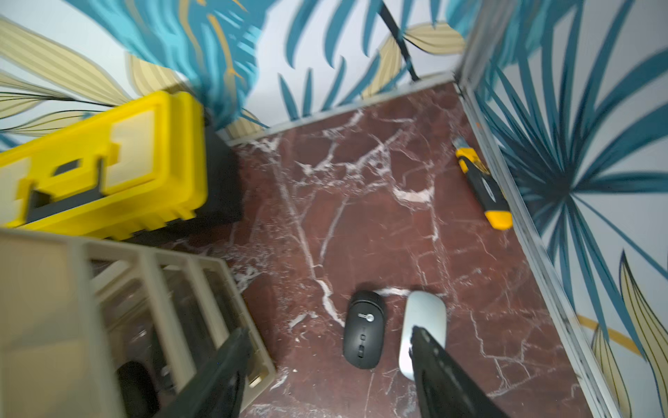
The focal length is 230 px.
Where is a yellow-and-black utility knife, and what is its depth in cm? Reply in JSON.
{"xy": [481, 180], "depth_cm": 36.9}
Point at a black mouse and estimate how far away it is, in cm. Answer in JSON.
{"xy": [365, 319], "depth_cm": 33.9}
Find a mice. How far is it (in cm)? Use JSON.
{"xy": [425, 307], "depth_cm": 33.9}
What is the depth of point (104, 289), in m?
0.223
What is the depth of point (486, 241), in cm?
36.3
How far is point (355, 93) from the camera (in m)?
0.483
